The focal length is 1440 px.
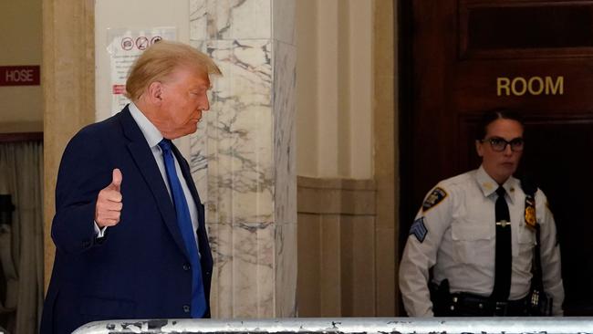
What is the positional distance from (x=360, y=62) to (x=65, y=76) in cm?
243

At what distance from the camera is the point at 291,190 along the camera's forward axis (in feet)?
21.0

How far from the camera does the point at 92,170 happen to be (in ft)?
15.1

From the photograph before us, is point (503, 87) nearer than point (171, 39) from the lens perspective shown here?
No

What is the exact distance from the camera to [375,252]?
8.44m

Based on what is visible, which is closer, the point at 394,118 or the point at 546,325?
the point at 546,325

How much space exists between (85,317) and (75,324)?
64 mm

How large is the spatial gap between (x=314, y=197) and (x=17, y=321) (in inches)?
122

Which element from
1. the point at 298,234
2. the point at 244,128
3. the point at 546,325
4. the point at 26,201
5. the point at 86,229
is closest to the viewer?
the point at 546,325

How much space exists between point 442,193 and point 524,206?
1.36ft

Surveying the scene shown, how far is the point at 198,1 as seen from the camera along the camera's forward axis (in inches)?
245

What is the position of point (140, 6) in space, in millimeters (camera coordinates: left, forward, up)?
(682, 6336, 702)

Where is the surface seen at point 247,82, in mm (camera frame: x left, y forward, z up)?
(207, 6133, 358)

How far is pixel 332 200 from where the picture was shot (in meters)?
8.17

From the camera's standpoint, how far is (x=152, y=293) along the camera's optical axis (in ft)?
15.3

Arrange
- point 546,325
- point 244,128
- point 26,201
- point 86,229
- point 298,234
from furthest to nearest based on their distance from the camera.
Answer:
point 26,201 > point 298,234 > point 244,128 > point 86,229 > point 546,325

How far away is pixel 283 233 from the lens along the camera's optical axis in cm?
623

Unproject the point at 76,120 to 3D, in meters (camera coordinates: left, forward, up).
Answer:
(0.99, 6.52, 0.21)

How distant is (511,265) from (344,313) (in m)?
1.67

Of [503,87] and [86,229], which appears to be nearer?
[86,229]

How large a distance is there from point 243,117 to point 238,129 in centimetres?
5

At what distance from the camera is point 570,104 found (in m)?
8.37

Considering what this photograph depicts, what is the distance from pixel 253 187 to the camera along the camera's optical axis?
241 inches
